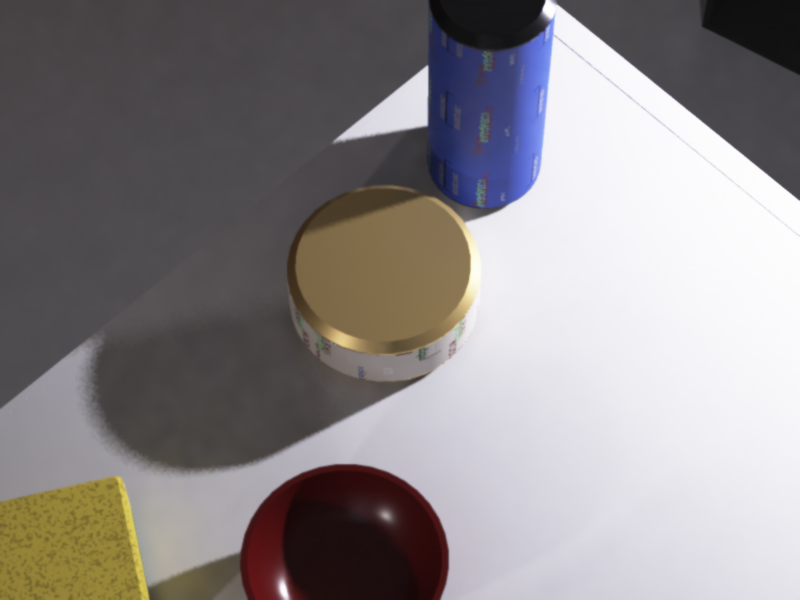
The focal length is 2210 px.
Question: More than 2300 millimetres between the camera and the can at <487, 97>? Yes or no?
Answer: No

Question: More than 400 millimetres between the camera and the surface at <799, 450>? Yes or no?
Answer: Yes

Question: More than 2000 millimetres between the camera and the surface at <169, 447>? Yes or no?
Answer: No

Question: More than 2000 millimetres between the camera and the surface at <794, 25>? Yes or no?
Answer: Yes

